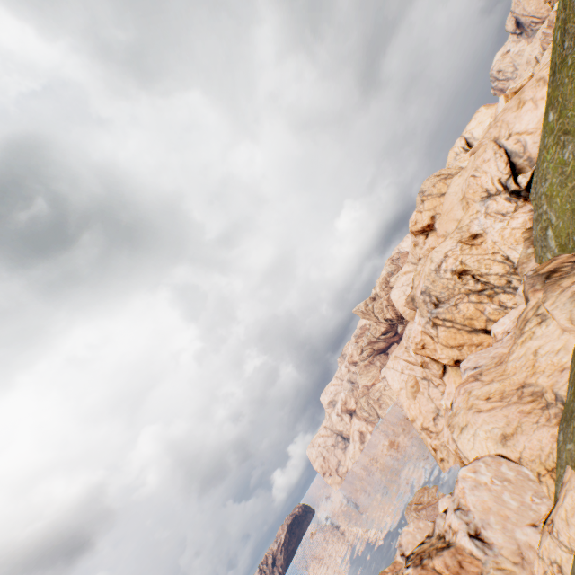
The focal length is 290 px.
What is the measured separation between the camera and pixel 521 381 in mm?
22922

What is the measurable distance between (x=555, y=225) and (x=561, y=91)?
13.2 m

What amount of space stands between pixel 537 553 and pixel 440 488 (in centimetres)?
5352

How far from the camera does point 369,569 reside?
217 feet

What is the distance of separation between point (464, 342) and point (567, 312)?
2678 centimetres

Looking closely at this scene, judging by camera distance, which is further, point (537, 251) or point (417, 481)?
point (417, 481)

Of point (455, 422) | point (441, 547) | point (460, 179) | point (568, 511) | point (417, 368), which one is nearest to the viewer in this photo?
point (568, 511)

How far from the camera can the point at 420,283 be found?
166ft

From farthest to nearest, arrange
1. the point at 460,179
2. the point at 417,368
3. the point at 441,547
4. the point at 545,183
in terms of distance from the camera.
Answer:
1. the point at 417,368
2. the point at 460,179
3. the point at 545,183
4. the point at 441,547

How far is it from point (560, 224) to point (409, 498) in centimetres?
6939

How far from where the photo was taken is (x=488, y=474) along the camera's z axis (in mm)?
19078

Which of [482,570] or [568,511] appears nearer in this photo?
[568,511]

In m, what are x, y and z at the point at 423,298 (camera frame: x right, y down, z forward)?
(23.24, 1.92, 49.09)

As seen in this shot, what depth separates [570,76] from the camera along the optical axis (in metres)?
27.0

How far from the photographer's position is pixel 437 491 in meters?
57.3

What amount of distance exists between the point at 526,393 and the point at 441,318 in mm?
25464

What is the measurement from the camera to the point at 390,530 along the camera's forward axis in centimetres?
6788

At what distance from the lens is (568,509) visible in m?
13.9

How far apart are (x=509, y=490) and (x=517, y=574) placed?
4.62 meters

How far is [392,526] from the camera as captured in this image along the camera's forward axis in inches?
2694

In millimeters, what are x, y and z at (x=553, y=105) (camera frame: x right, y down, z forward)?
(27710, -18925, 29906)

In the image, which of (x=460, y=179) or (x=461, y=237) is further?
(x=460, y=179)

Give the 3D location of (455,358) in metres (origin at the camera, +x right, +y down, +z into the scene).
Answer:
(27.43, 11.55, 47.06)
